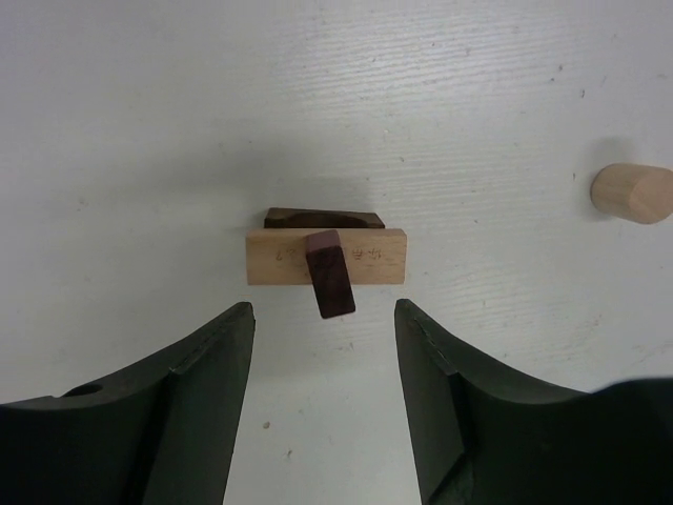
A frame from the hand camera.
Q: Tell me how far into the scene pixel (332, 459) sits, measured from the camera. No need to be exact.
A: 0.28 m
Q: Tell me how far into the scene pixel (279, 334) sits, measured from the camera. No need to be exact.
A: 0.25 m
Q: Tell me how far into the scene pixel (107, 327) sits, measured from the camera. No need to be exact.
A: 0.24 m
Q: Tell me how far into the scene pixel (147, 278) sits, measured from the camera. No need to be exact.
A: 0.24 m
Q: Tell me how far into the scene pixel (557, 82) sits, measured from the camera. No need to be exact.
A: 0.22 m
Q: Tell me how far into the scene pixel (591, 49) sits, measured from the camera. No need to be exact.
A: 0.21 m
